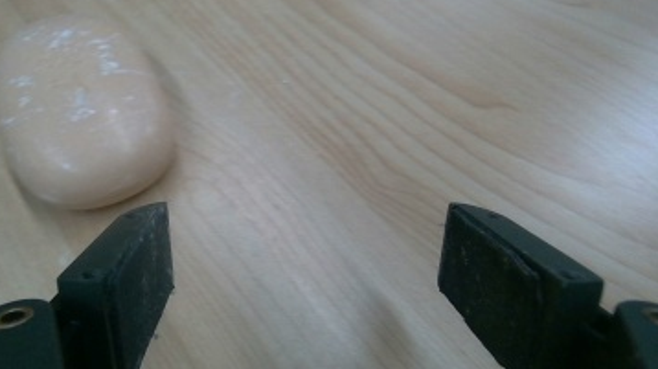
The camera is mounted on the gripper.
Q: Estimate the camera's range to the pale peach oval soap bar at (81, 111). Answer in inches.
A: The camera is 5 inches from the pale peach oval soap bar at (81, 111).
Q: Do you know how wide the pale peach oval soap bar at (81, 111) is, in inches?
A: Maybe 2 inches.
